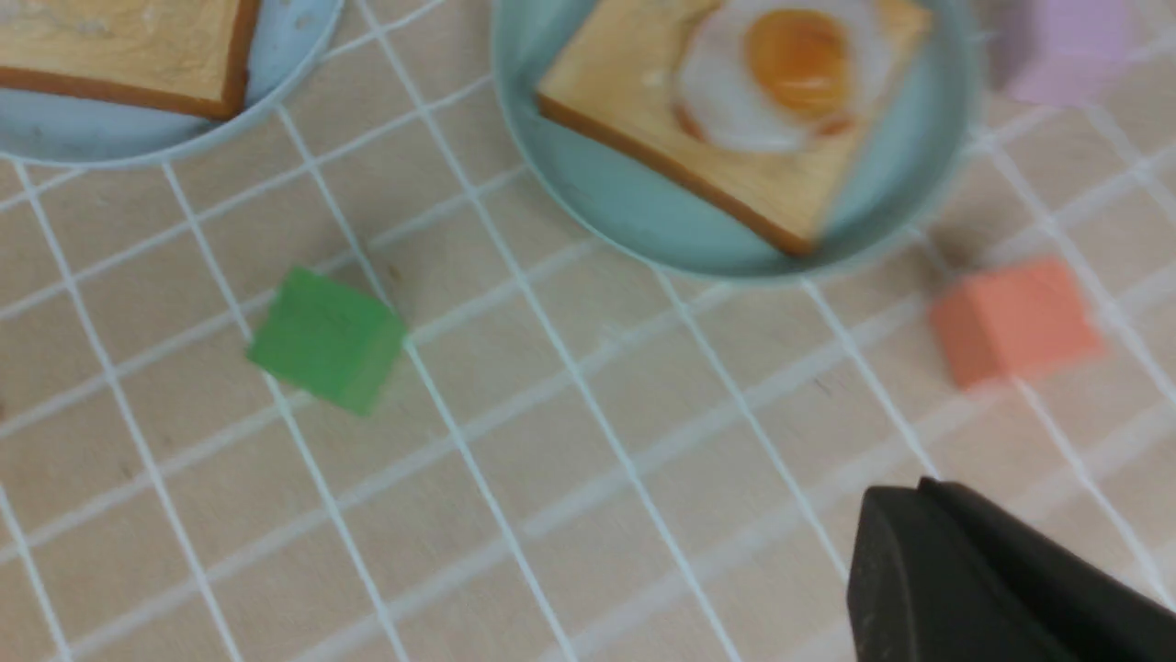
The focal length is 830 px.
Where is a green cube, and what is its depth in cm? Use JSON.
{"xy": [327, 341], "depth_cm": 27.7}
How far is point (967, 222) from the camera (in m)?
0.335
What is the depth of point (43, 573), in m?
0.288
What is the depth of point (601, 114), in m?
0.321
